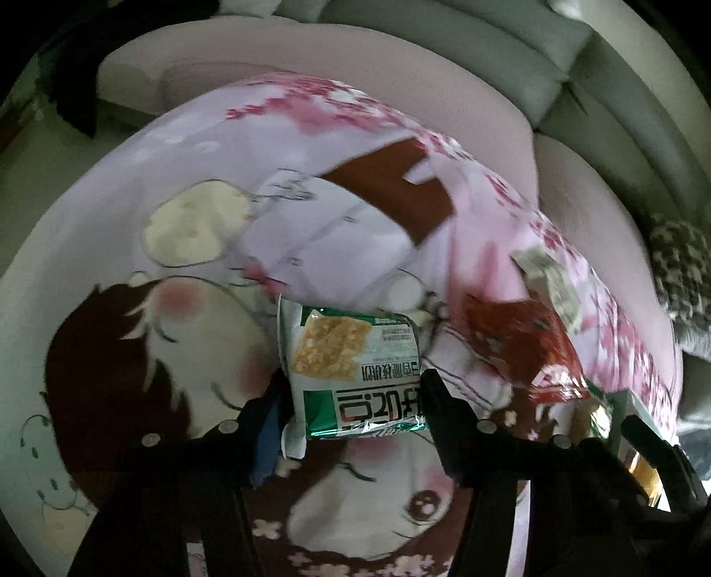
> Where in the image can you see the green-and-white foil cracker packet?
351,355
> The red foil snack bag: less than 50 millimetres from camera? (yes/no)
No.
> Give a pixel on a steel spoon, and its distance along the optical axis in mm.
There isn't a steel spoon in this view.
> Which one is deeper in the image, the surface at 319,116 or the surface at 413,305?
The surface at 319,116.
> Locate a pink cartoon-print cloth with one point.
311,187
